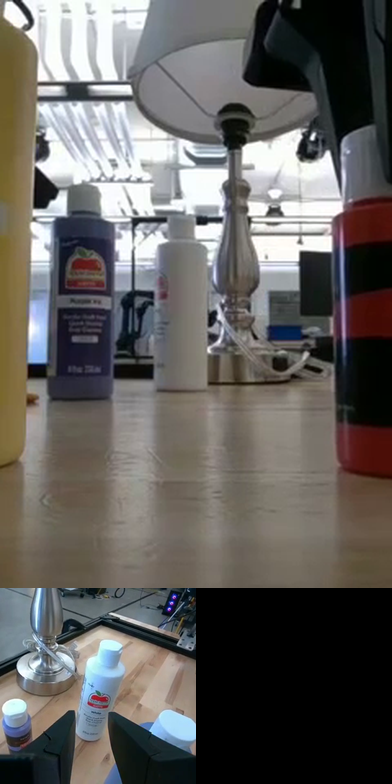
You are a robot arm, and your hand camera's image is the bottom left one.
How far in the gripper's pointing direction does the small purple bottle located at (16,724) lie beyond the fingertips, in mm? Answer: 76 mm
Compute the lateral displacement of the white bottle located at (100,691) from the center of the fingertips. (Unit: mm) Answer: Right: 19 mm
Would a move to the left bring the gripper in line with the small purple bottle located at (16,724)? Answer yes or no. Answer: Yes
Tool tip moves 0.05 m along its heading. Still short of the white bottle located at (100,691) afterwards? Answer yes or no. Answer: Yes
